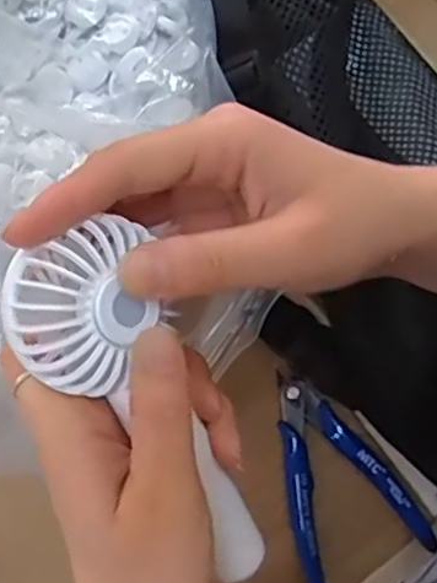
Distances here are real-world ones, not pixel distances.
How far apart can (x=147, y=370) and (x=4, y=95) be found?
0.604ft

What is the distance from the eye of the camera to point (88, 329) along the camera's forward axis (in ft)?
0.701

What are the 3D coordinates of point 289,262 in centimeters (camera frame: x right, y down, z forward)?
(2.2, -0.9, 22.0)

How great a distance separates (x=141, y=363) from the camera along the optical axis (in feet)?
0.716

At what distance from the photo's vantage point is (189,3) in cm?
34.8

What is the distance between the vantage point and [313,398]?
0.390 m

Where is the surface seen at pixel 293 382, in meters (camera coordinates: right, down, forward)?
(0.041, 0.049, 0.391)

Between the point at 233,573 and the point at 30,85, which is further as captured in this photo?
the point at 30,85

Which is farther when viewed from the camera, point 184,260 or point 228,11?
point 228,11

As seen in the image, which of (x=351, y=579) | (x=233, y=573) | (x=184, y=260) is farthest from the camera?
(x=351, y=579)

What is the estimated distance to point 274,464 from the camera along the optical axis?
0.392 meters

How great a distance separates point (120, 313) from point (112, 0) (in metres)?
0.198

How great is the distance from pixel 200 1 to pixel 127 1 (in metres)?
0.035

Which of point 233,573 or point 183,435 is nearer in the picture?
point 183,435

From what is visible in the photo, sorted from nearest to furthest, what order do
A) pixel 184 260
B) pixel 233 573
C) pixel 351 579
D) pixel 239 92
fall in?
pixel 184 260 < pixel 233 573 < pixel 239 92 < pixel 351 579

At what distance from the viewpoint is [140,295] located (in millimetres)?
218

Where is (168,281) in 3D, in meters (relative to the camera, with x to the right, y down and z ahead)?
(-0.015, -0.003, 0.215)

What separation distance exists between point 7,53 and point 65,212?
0.545ft

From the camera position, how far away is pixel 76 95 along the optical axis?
0.337 m

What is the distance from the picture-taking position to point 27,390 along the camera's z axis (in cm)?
23.3

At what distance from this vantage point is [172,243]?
8.54 inches

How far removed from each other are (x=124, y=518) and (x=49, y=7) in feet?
0.819

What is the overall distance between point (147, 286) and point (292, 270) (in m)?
0.045
